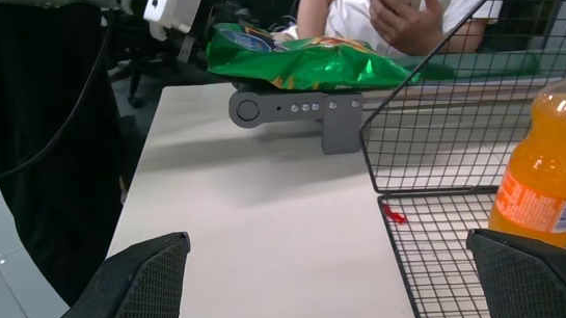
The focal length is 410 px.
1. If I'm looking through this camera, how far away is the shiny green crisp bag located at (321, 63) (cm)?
38.9 cm
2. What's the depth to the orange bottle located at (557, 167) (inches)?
10.6 in
